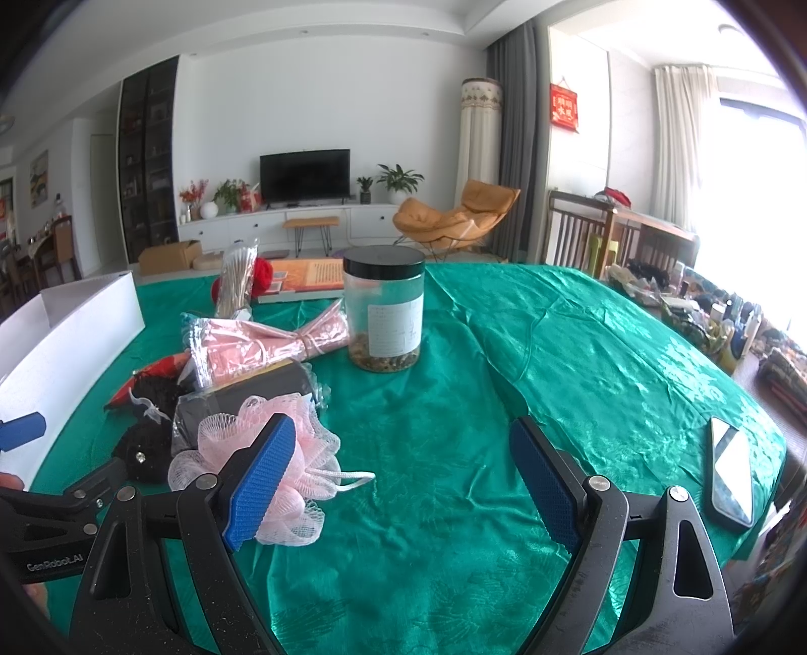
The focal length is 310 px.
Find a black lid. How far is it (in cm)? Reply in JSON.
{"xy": [371, 262], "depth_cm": 27.8}
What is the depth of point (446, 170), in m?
2.77
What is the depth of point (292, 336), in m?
0.31
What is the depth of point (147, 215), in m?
2.33
